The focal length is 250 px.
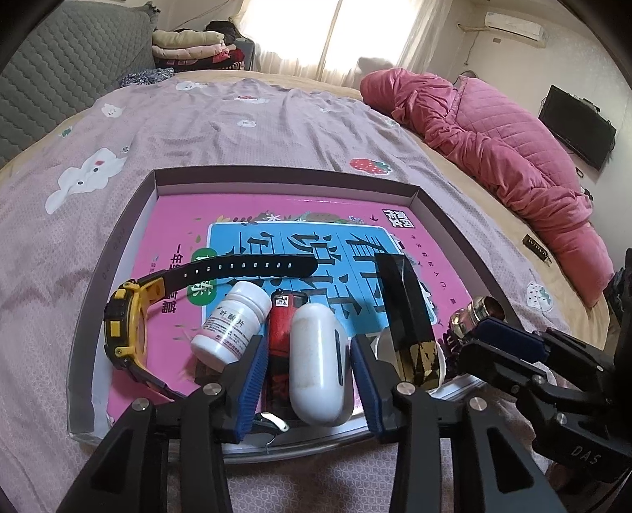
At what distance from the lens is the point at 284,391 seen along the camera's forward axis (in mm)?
107

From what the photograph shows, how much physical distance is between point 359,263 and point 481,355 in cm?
12.0

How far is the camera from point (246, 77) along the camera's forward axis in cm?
98.3

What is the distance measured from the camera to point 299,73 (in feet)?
7.00

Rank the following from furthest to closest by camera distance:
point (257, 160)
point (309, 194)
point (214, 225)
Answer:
1. point (257, 160)
2. point (309, 194)
3. point (214, 225)

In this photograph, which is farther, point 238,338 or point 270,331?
point 270,331

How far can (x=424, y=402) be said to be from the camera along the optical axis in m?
0.07

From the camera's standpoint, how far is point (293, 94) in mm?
635

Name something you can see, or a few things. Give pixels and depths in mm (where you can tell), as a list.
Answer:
- lilac bedsheet [233, 124]: 383 mm
- red lighter [283, 318]
- yellow-and-black watch [123, 322]: 81 mm
- white earbud case [318, 359]: 98 mm
- white pill bottle [233, 322]: 111 mm
- grey tray [111, 253]: 123 mm

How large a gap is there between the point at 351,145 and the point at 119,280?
42.9 cm

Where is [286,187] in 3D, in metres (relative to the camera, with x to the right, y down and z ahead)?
(-0.030, -0.071, 0.246)

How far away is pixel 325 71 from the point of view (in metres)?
2.12

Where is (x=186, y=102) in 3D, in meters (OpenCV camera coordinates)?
(-0.301, -0.375, 0.448)

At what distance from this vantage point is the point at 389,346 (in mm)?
128

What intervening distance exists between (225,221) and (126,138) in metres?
0.31

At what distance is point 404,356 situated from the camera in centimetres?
11.9

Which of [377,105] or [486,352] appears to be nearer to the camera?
[486,352]

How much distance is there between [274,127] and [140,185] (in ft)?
0.99
